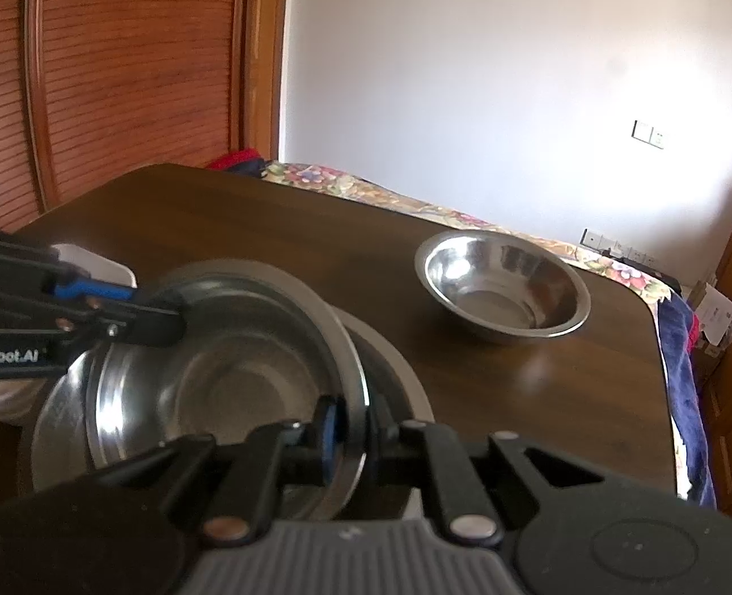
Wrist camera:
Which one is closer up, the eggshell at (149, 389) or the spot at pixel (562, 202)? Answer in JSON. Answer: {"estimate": null}
